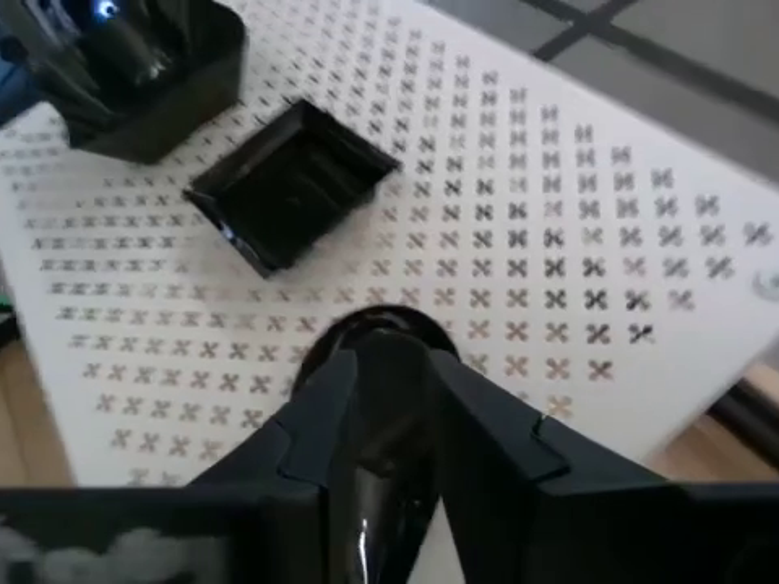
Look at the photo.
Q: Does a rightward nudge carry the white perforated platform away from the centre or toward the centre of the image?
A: Away from the centre
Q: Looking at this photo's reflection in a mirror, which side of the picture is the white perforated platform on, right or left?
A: Left
